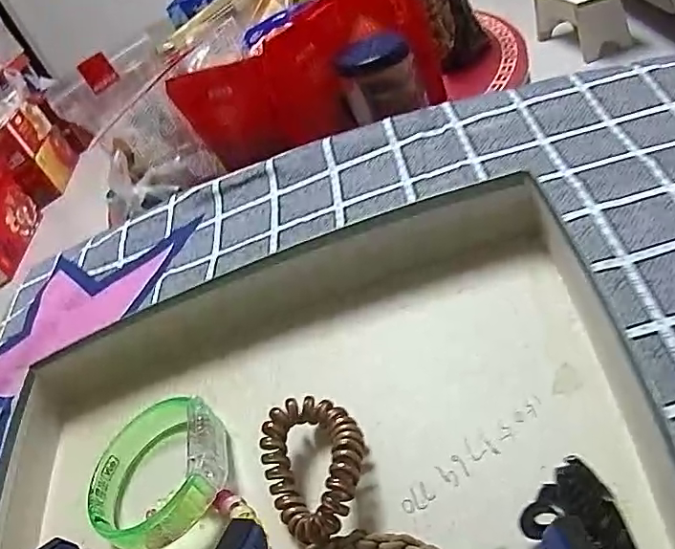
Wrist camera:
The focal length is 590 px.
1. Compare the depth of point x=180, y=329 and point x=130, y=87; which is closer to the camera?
point x=180, y=329
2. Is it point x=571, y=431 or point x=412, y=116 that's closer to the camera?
point x=571, y=431
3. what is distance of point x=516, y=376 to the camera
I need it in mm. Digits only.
215
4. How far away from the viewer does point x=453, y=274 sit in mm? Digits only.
265
